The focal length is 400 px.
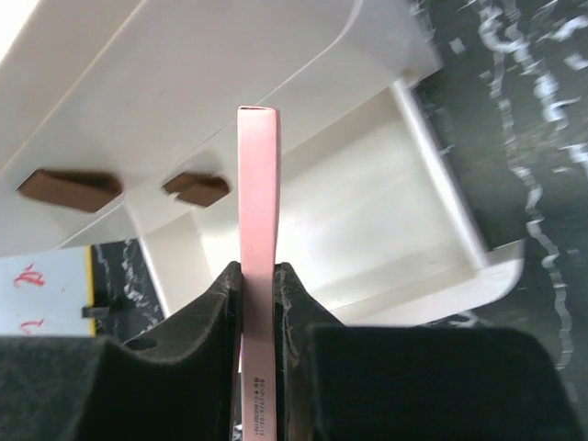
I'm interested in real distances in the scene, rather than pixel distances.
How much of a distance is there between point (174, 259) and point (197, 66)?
0.811 feet

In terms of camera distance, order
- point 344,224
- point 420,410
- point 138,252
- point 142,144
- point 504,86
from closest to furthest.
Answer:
point 420,410, point 142,144, point 504,86, point 344,224, point 138,252

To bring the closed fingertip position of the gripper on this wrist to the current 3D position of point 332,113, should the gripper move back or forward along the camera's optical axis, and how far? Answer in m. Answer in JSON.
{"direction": "forward", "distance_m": 0.078}

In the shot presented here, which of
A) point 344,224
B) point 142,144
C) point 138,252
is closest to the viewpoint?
point 142,144

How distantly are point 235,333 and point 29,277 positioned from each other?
42.9 cm

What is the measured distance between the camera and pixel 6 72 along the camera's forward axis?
0.098 meters

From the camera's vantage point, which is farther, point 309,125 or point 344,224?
point 344,224

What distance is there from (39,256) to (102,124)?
37.7cm

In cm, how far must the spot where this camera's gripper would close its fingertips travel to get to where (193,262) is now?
23.9

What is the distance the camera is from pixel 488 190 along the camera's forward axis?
268 millimetres

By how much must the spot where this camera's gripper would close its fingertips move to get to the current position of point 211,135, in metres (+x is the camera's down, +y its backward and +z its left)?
(-0.059, -0.036, 0.025)

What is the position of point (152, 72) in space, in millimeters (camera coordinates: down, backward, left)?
(-47, -124, 45)

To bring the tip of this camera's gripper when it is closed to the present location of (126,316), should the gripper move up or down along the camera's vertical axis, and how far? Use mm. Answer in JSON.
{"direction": "down", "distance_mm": 96}

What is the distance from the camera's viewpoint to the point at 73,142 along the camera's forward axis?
0.141 metres

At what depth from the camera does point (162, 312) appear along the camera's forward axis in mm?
439

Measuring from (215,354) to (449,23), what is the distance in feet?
0.913

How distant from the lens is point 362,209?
0.311 meters

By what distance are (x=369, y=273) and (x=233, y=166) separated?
0.467 ft

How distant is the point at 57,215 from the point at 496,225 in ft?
0.870

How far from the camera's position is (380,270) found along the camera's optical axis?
12.14 inches

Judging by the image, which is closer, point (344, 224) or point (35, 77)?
point (35, 77)

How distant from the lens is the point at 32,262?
0.432 meters

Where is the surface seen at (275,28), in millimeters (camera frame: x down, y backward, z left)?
(-63, -132, 6)

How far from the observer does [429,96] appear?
0.923 feet

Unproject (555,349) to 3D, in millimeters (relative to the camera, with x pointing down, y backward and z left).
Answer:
(82, -257, -166)

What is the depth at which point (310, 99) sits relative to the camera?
0.197 metres

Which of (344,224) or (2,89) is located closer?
(2,89)
